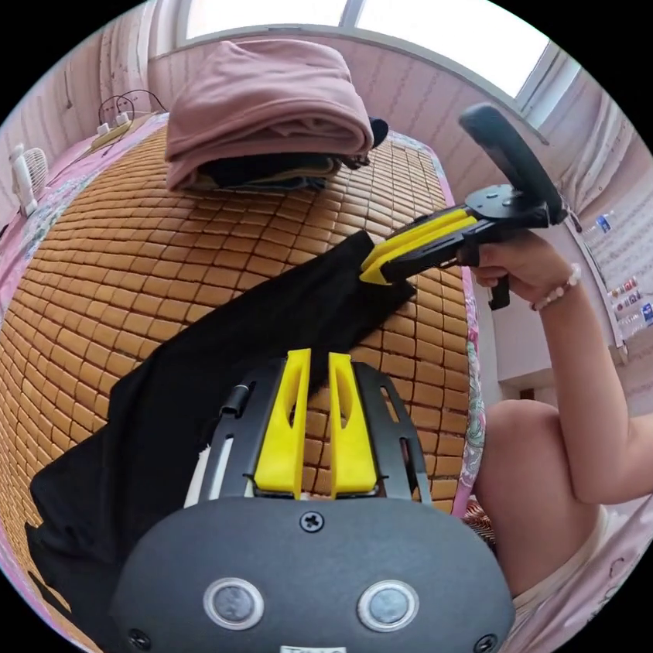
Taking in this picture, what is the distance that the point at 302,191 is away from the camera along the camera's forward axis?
317 millimetres

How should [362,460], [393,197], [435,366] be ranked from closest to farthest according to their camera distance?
[362,460] → [435,366] → [393,197]

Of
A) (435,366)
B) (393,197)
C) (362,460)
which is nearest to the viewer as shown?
(362,460)

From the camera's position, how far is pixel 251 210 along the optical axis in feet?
0.94

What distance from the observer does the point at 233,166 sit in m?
0.25

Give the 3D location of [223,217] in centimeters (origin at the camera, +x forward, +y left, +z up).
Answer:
(27.5, 14.5, 16.0)

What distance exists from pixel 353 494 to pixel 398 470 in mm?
17

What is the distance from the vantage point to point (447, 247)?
0.16 metres

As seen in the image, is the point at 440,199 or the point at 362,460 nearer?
the point at 362,460

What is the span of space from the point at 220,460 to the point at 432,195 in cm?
54.9

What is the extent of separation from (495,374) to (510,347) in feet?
0.57

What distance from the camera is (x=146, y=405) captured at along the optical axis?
15.9 cm

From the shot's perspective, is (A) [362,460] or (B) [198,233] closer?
(A) [362,460]

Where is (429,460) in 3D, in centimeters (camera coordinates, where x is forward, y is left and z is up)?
(20.0, -11.8, -14.8)

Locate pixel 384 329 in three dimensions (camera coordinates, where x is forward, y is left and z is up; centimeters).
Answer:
(25.1, -6.8, -0.2)

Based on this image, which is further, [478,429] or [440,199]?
[440,199]

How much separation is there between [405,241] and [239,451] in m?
0.21

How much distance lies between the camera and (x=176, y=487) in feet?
0.44

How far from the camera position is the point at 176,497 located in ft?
0.42

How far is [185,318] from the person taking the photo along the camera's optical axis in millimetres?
210

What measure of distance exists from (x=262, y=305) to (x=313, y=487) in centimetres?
19.1

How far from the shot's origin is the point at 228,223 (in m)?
0.27
